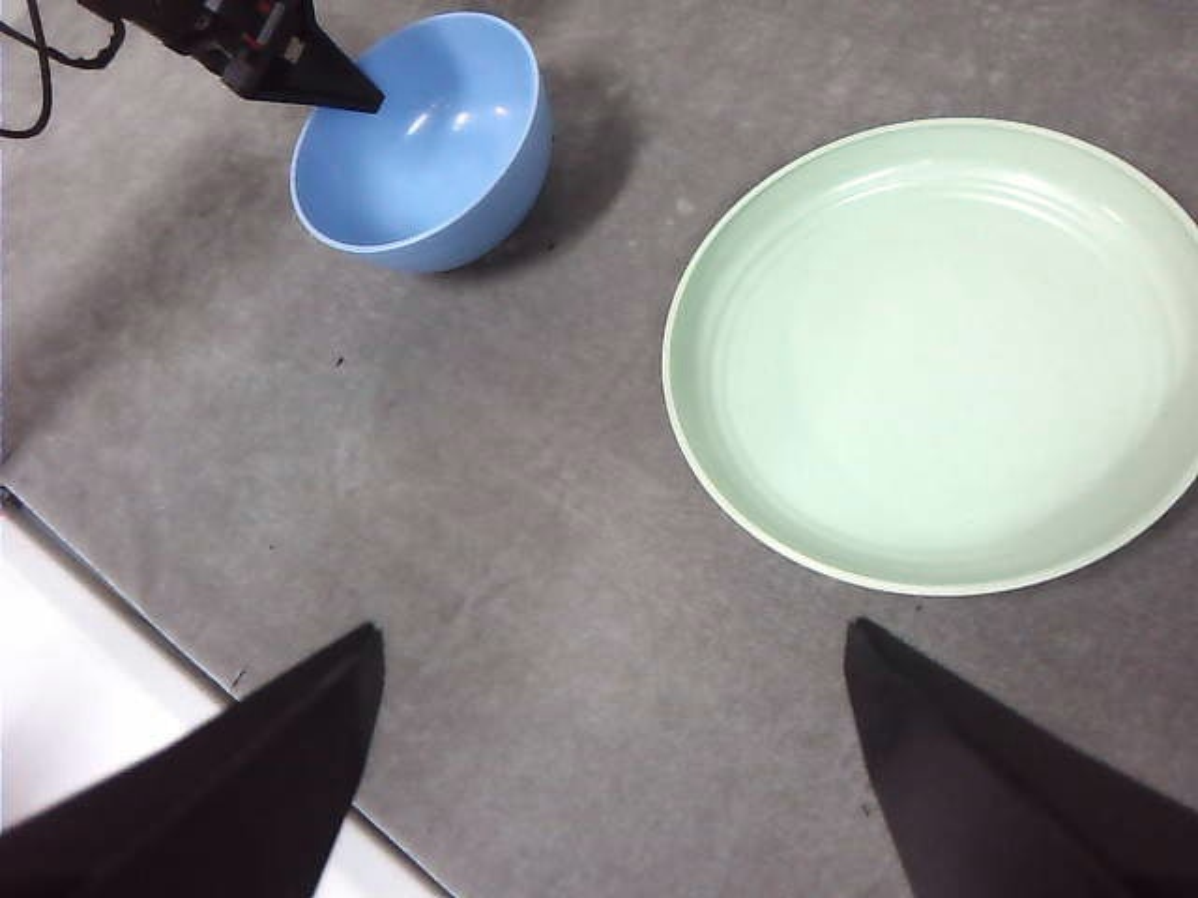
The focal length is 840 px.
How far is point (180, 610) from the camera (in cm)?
39.5
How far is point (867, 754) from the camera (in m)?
0.113
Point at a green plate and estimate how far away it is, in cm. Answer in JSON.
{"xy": [929, 363], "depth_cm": 33.4}
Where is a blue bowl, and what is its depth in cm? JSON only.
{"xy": [414, 186], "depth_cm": 44.6}
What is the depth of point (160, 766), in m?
0.083
